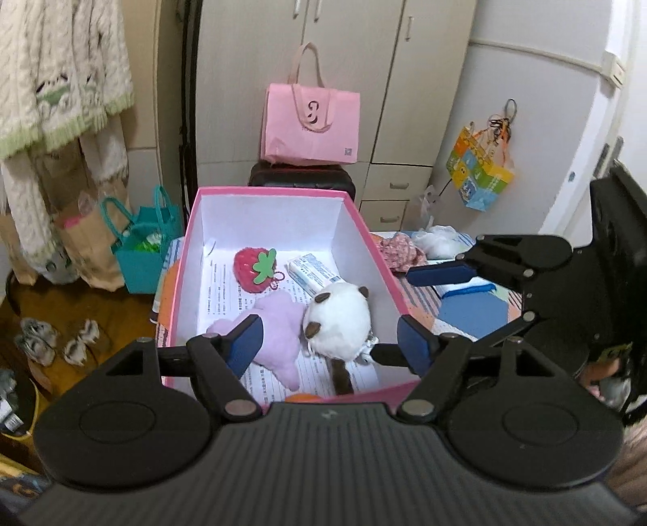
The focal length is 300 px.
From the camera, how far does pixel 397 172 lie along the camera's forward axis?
1318 millimetres

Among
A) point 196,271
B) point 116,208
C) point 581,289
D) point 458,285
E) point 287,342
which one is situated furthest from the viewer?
point 116,208

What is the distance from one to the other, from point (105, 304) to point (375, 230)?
1.329m

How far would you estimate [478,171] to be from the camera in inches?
36.86

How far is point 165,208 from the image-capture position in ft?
3.274

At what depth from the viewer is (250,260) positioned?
0.382 meters

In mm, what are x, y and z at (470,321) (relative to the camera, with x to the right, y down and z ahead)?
(218, 109, 414)

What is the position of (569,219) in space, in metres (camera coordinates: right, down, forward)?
(0.826, -0.101, 0.779)

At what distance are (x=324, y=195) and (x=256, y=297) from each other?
0.548 ft

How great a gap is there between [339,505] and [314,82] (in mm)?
1109

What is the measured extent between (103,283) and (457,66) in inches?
65.23

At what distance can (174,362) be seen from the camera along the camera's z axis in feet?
0.285

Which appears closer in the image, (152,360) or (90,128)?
(152,360)

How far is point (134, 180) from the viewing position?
106.5 centimetres

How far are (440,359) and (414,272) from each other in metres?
0.163

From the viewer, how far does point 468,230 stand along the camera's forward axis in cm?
116.7

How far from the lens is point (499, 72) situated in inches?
34.98

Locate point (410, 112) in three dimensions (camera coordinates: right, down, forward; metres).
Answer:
(0.348, -0.570, 1.135)

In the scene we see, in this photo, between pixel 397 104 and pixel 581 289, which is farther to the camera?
pixel 397 104

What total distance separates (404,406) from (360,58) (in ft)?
3.742

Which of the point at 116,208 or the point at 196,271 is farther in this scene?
the point at 116,208

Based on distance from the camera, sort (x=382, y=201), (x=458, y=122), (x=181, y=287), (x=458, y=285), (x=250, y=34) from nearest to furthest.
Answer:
(x=181, y=287) → (x=458, y=285) → (x=250, y=34) → (x=458, y=122) → (x=382, y=201)

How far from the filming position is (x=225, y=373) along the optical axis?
76mm
